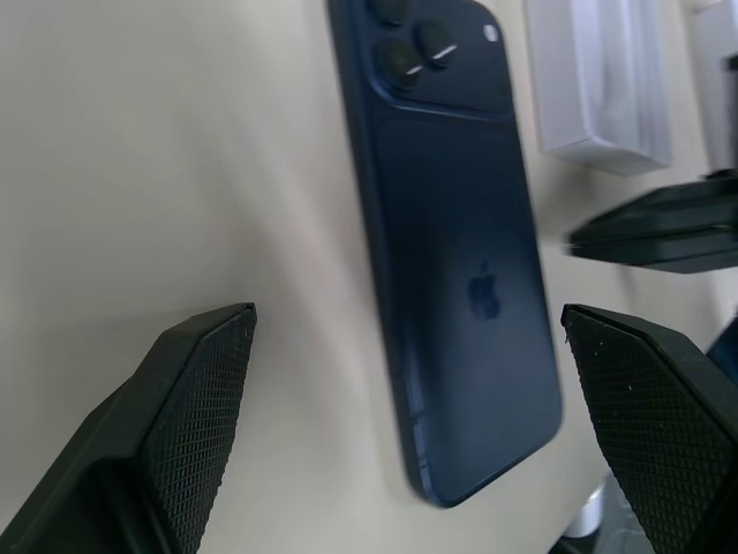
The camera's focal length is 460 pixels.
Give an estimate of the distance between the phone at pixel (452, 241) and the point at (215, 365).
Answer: 8.5 cm
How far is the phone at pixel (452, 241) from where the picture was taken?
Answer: 13.9 cm
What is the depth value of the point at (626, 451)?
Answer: 7.7 cm
